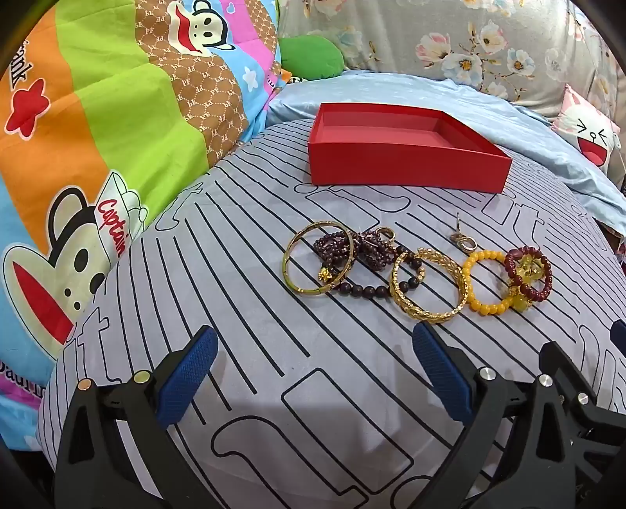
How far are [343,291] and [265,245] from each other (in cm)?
7.7

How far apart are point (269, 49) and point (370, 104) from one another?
39.5 cm

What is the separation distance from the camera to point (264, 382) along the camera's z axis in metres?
0.119

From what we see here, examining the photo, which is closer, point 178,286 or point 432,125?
point 178,286

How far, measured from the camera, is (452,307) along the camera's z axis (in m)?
0.141

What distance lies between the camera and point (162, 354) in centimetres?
12.9

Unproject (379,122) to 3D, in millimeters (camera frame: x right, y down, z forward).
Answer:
(126, -249, 395)

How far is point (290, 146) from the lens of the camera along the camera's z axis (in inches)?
13.73

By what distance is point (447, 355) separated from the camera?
77 millimetres

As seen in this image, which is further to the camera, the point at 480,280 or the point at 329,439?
the point at 480,280

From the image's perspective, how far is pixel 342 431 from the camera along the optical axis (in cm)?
9.7

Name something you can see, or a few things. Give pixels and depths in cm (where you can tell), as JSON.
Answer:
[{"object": "bracelets", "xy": [427, 288]}, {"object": "red box", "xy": [406, 164], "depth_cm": 22.3}]

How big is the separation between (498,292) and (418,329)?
3.89 inches

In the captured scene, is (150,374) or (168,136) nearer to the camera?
(150,374)

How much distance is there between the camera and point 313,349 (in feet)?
0.431

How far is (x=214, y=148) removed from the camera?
1.104ft

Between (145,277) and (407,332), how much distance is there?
21.4 cm

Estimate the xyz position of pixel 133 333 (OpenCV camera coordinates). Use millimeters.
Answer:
(-137, 60, 139)
